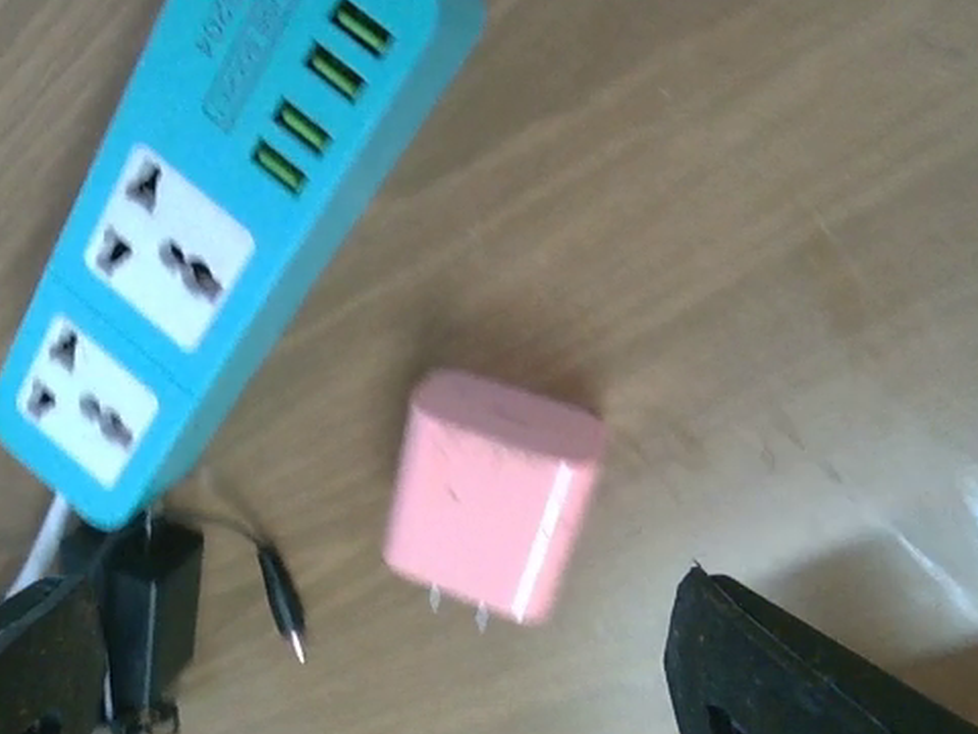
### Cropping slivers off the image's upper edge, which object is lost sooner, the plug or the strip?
the strip

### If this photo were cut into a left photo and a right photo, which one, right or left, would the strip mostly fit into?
left

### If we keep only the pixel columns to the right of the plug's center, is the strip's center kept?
no

